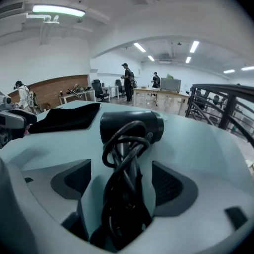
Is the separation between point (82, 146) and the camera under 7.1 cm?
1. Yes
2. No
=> 2
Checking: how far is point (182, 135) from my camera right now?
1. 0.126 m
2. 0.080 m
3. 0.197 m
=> 3
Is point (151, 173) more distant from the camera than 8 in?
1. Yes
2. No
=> 2
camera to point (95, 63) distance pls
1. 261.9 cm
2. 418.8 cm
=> 1
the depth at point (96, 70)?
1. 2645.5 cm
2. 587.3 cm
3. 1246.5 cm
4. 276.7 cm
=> 4
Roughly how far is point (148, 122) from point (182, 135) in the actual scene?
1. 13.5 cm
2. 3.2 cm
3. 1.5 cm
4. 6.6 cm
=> 1
